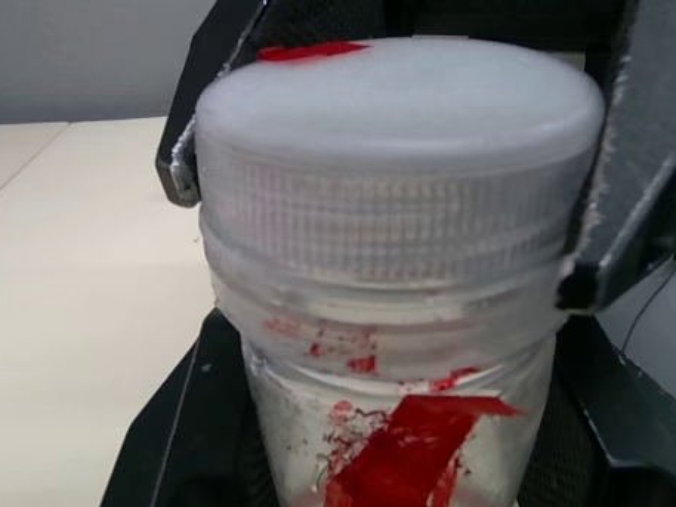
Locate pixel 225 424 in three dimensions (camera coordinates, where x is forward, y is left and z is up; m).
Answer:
(0.061, 0.012, -0.018)

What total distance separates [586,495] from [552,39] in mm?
74

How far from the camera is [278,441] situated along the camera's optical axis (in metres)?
0.06

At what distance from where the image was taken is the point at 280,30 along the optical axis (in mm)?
71

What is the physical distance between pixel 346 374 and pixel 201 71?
3.6 cm

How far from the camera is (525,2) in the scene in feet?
0.32

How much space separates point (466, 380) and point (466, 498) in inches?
0.62

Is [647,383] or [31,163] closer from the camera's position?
[647,383]

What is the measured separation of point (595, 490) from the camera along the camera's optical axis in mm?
59

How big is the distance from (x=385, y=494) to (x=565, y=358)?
0.03 meters

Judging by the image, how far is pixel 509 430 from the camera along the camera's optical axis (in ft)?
0.20

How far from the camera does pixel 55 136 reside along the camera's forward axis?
576mm

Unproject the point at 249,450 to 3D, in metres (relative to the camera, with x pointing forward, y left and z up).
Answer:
(0.062, 0.010, -0.021)

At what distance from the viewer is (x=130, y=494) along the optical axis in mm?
56

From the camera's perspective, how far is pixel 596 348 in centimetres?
6.9

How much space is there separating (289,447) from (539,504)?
31 millimetres

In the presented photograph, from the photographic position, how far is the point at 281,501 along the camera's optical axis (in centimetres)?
6.9

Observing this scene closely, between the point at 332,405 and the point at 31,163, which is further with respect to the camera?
the point at 31,163

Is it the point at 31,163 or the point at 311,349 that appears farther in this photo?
the point at 31,163

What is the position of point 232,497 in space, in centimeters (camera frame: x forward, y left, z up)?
(5.7, 1.0, -2.4)

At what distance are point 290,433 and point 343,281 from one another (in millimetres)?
20
